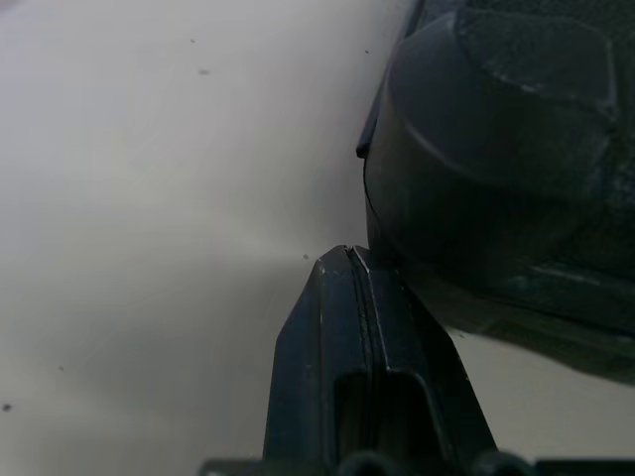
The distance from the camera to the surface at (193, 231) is 11.6 cm.
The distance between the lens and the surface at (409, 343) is 6.2 cm.
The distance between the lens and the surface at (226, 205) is 12.0 cm.
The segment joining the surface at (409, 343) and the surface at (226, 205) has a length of 7.6 cm.
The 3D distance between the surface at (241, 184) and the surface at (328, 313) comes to 6.9 cm.
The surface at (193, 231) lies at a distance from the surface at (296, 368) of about 6.9 cm.
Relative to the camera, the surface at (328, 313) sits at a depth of 6.5 cm.
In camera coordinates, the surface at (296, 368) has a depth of 6.1 cm.
